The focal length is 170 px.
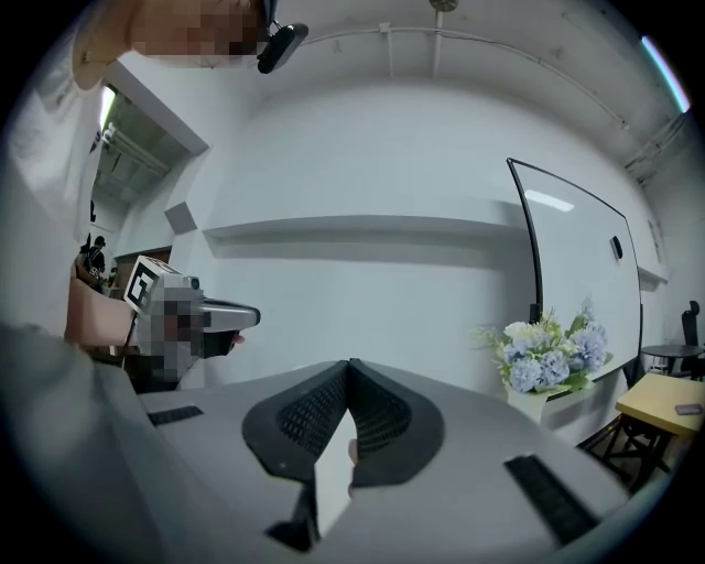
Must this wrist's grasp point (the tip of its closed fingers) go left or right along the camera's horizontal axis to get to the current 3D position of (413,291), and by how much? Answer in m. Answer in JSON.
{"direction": "right", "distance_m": 0.283}

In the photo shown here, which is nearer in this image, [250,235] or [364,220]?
[364,220]

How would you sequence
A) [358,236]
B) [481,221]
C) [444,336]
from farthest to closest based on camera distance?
[358,236], [444,336], [481,221]

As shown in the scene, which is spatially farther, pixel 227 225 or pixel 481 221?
pixel 227 225

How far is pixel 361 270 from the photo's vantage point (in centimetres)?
79.3

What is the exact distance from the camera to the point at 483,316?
652 millimetres

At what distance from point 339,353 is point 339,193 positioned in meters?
0.741

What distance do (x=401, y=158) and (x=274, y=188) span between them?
2.239 ft

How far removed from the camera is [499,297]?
647mm

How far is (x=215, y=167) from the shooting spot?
896 millimetres

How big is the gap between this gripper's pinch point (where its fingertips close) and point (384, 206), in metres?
0.674

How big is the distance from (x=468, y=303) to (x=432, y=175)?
612 mm

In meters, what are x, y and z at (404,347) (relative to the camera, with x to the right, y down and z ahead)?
(0.231, 0.308, 0.695)

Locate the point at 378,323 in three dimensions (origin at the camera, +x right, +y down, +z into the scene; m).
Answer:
(0.114, 0.202, 0.735)

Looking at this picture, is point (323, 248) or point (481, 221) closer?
point (481, 221)

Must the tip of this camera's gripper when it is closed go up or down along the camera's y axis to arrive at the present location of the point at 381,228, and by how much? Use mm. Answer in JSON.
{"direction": "up", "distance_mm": 293}

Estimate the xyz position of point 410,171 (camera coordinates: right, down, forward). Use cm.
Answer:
(26.5, -50.0, 67.4)

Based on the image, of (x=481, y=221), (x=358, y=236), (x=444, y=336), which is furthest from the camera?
(x=358, y=236)

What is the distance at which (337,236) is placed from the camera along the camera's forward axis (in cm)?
84.8

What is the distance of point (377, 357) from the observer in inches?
27.81

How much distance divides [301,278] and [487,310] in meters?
0.932

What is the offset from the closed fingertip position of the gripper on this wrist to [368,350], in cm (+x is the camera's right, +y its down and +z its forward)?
(7.6, 27.4, 61.2)

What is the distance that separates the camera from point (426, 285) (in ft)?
2.382

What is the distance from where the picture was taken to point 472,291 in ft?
2.236

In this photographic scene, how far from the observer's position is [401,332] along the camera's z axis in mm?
710

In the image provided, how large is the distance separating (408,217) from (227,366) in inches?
51.77

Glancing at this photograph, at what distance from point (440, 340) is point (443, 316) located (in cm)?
11.0
